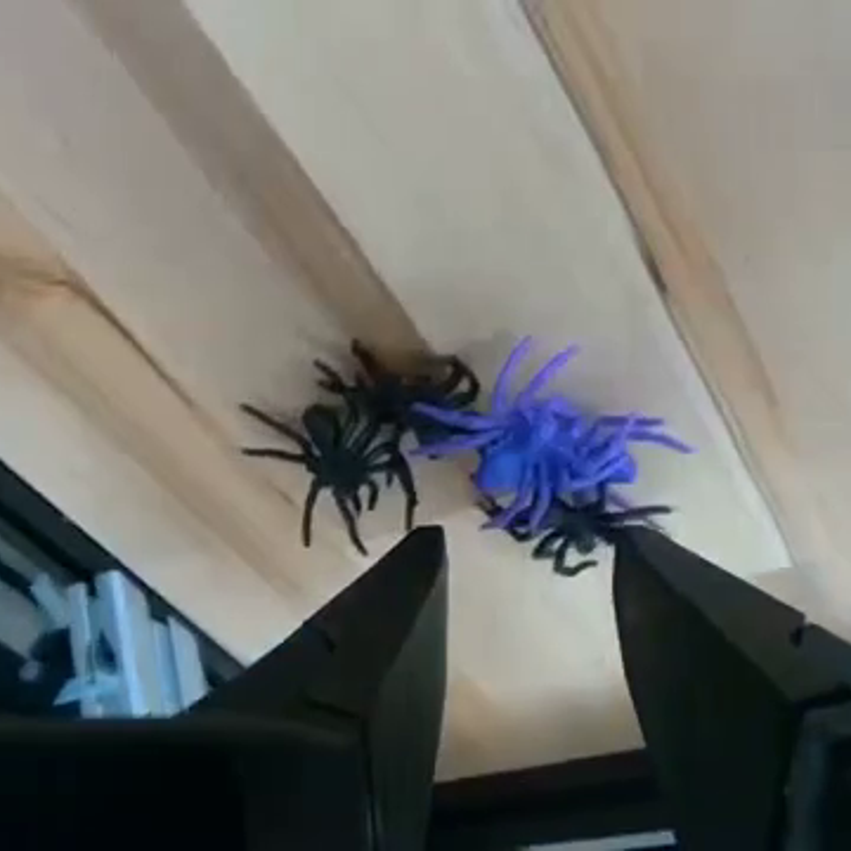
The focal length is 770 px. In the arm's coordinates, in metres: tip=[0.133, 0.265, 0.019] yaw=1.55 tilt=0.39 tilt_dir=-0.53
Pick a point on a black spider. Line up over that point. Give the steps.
Black spider: pixel (341, 457)
Going straight down, the gripper lands at: (558, 462)
Gap right in the picture ≈ -0.038 m
Gap up in the picture ≈ -0.009 m
Picture right, in the arm's axes = (cos(yaw), sin(yaw)) = (cos(1.55), sin(1.55)) = (0.021, 1.000)
Picture up, in the arm's axes = (-sin(yaw), cos(yaw)) = (-1.000, 0.021)
Move = gap right × picture right + gap up × picture up = -0.038 × (0.021, 1.000) + (-0.009) × (-1.000, 0.021) = (0.008, -0.038) m
Goal = tip + move = (0.133, 0.265) + (0.008, -0.038) = (0.141, 0.227) m
Distance to move = √(0.008² + (-0.038)²) = 0.039 m
Lined up already (within 0.02 m)? 0.039 ≥ 0.02, so no
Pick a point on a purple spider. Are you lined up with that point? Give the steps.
Purple spider: pixel (551, 450)
Going straight down, the gripper lands at: (558, 462)
Gap right in the picture ≈ -0.001 m
Gap up in the picture ≈ 0.001 m
Picture right, in the arm's axes = (cos(yaw), sin(yaw)) = (cos(1.55), sin(1.55)) = (0.021, 1.000)
Picture up, in the arm's axes = (-sin(yaw), cos(yaw)) = (-1.000, 0.021)
Move = gap right × picture right + gap up × picture up = -0.001 × (0.021, 1.000) + 0.001 × (-1.000, 0.021) = (-0.001, -0.001) m
Goal = tip + move = (0.133, 0.265) + (-0.001, -0.001) = (0.132, 0.264) m
Distance to move = √((-0.001)² + (-0.001)²) = 0.001 m
Lined up (within 0.02 m)? 0.001 < 0.02, so yes
